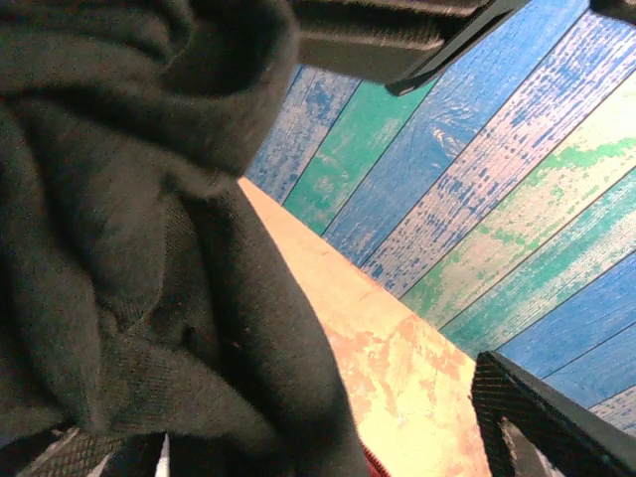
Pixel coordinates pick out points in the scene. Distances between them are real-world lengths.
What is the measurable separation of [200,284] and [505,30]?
493 millimetres

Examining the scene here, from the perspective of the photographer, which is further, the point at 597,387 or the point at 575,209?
the point at 597,387

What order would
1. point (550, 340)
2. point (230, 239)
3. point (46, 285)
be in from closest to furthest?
1. point (46, 285)
2. point (230, 239)
3. point (550, 340)

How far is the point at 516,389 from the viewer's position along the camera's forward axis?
0.242 feet

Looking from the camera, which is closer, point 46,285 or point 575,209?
point 46,285

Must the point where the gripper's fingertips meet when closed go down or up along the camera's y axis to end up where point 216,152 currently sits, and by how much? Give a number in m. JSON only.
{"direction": "up", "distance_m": 0.046}

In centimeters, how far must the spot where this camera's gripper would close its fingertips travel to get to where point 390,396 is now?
34.9

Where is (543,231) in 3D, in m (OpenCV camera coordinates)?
(0.293, -0.010, 0.506)

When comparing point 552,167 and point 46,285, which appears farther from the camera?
point 552,167

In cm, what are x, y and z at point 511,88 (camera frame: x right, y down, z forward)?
(22.7, -17.8, 45.7)

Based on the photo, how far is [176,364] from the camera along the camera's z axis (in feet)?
0.239

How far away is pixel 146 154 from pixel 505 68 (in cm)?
50.2

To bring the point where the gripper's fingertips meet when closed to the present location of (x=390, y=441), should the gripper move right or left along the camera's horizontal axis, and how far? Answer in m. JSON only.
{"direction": "right", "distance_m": 0.066}

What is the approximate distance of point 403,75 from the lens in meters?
0.093

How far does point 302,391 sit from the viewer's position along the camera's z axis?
0.270 feet

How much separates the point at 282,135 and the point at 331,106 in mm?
89

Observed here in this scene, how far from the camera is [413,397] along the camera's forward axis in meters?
0.427

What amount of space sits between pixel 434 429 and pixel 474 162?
326 mm

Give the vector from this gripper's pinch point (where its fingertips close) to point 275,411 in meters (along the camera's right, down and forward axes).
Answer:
(-0.010, 0.004, -0.013)

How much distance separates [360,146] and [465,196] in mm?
160

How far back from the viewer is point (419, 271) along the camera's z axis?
592mm

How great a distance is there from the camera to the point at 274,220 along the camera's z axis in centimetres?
52.8

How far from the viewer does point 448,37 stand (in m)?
0.082

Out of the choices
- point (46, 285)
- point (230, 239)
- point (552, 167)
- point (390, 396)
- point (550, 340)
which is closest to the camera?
point (46, 285)

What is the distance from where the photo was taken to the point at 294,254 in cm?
49.7

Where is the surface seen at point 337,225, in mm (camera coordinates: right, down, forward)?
(27, -22, 610)

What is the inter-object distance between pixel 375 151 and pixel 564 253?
28.6 centimetres
